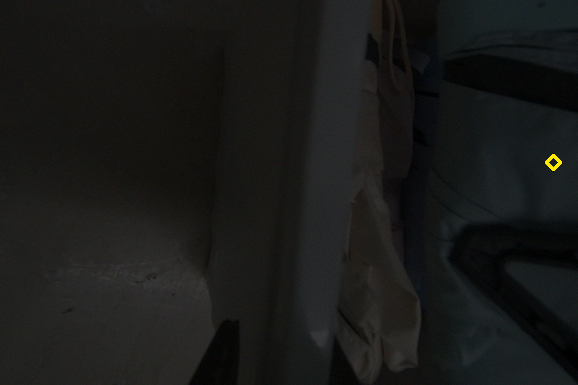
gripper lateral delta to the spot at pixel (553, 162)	right by 91 millimeters
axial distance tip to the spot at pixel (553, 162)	24 millimeters
